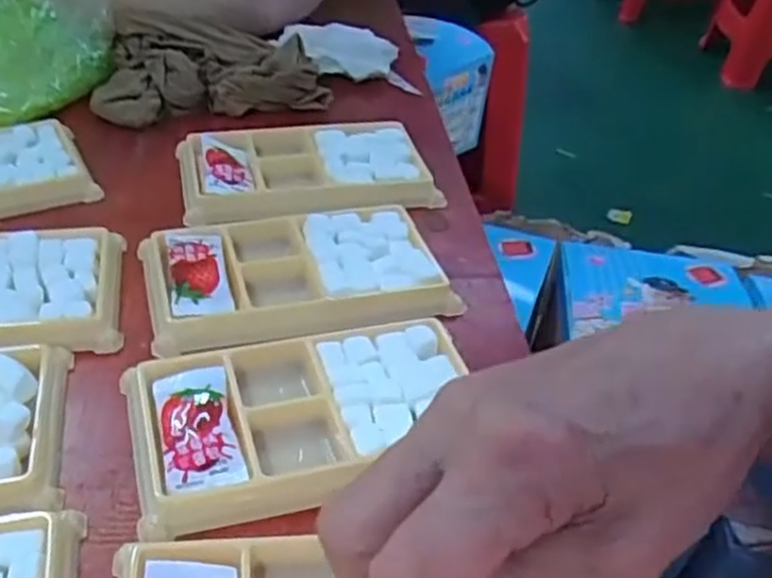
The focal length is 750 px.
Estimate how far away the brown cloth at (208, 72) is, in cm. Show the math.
Opposite edges: (92, 93), (330, 93)
Real size: about 14.8 cm
Apparent size = 330 - 92 = 238 px
Depth = focal length * real size / apparent size = 750 * 14.8 / 238 = 46.6 cm
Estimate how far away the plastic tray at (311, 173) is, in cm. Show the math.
Opposite edges: (180, 181), (425, 163)
Real size: about 13.6 cm
Apparent size = sqrt((425 - 180)^2 + (181 - 163)^2) = 246 px
Depth = focal length * real size / apparent size = 750 * 13.6 / 246 = 41.5 cm
